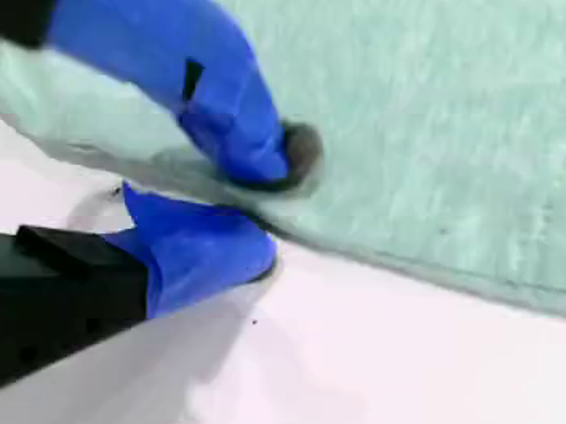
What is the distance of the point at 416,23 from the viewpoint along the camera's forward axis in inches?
5.91

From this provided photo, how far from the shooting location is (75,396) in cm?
14.8

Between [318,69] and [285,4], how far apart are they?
0.02 metres

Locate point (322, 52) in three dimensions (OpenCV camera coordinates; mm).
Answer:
(9, -39, 155)

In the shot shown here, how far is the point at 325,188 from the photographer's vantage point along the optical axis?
14.2cm

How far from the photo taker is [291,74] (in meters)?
0.15

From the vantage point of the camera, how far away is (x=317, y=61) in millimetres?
154

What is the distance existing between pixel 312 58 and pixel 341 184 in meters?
0.03

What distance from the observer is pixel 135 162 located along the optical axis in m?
0.16

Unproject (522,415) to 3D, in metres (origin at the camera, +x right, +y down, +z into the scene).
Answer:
(0.043, 0.040, 0.118)

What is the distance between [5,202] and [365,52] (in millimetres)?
92

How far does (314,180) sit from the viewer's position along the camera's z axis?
0.470 feet

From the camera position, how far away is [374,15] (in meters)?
0.15

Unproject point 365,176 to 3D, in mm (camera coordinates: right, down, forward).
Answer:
(17, -8, 141)

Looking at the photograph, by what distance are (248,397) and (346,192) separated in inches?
1.95

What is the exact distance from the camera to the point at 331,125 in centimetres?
14.7
